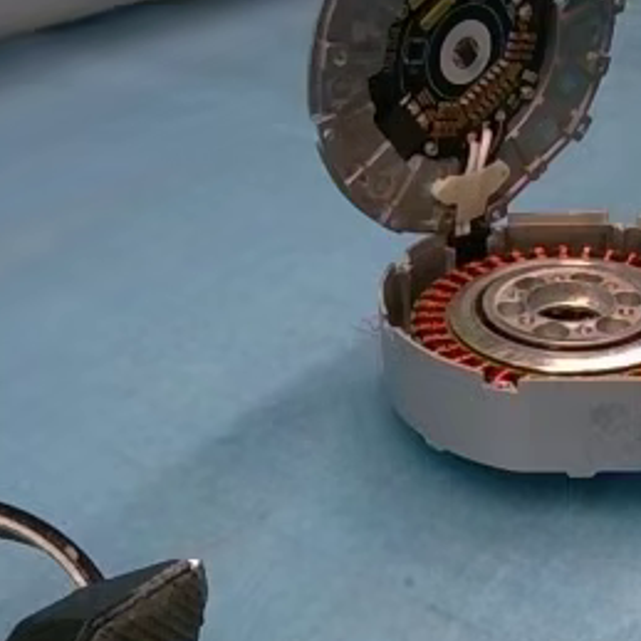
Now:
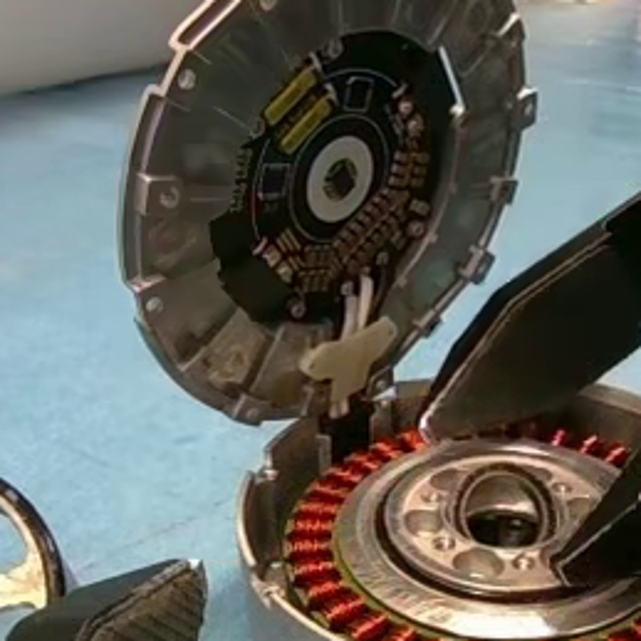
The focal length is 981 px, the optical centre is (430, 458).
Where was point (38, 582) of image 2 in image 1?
out of view
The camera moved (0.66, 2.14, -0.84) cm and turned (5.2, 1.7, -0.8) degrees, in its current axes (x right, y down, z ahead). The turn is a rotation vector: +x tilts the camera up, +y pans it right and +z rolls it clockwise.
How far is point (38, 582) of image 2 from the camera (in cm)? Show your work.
Match in image 1: out of view, so can't triangulate
Depth ≈ 15.4 cm
